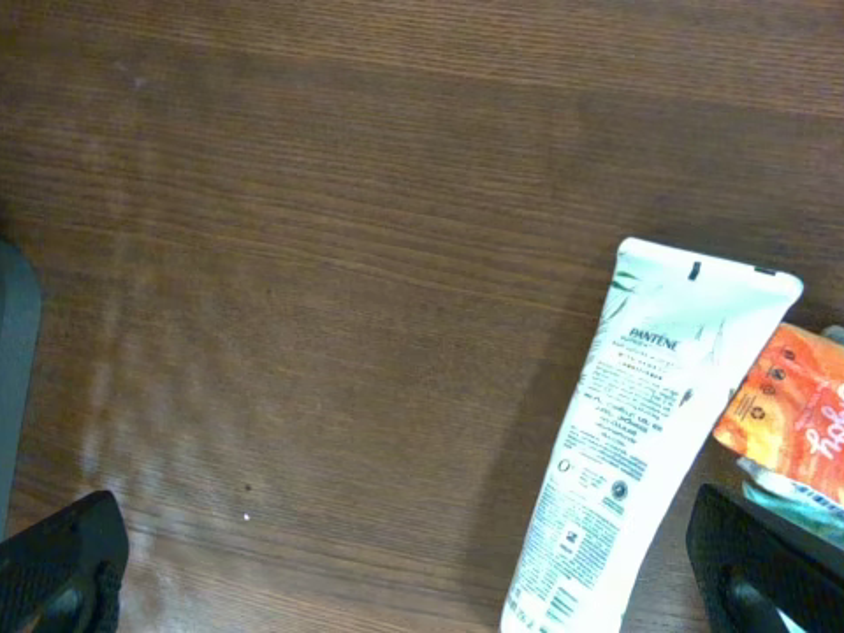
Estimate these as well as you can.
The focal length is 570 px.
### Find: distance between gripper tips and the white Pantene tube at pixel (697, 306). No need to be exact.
7 in

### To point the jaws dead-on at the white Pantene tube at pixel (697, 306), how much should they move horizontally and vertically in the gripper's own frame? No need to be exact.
5 in right; 1 in down

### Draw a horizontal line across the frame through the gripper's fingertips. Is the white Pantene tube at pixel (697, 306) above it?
yes

